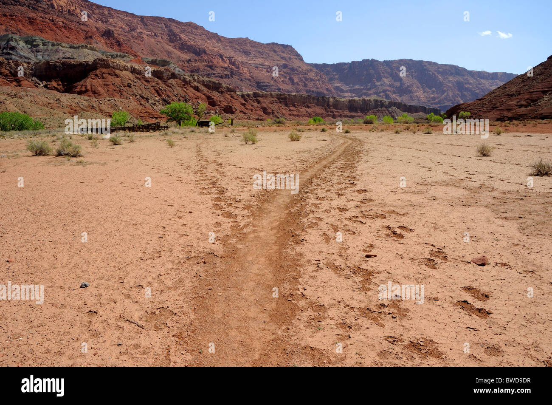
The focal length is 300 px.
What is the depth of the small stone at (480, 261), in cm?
452.7
